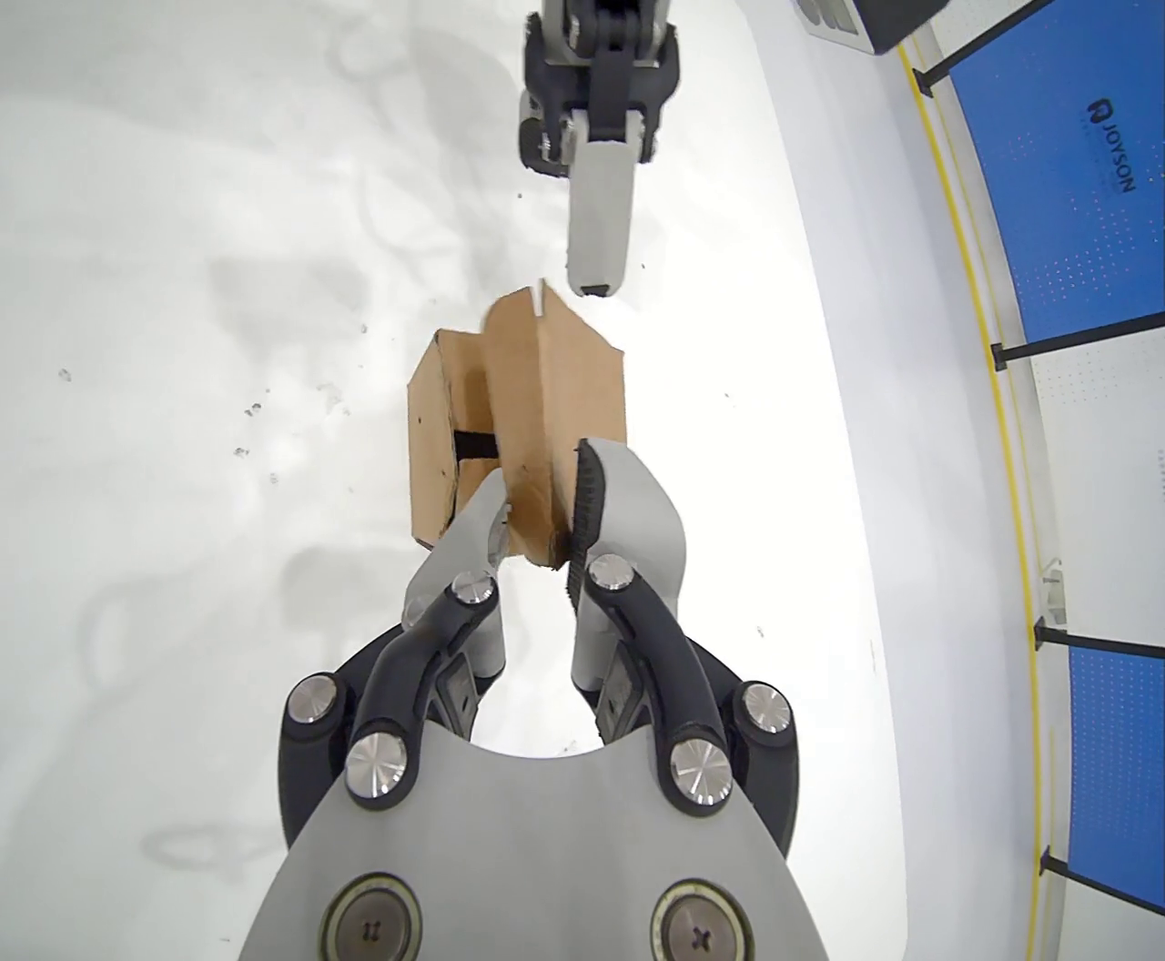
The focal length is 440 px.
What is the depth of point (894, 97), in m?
1.719
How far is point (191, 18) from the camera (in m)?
0.203
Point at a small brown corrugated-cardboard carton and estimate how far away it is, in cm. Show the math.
Pixel: (560, 365)
Endpoints: (513, 293), (520, 553)
Size in pixels = sqrt((520 - 513)^2 + (553 - 293)^2) = 260 px
Physical size: about 7.6 cm
Distance from the camera = focal length * physical size / size in pixels = 440 * 7.6 / 260 = 12.9 cm
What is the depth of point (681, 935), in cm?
4.4
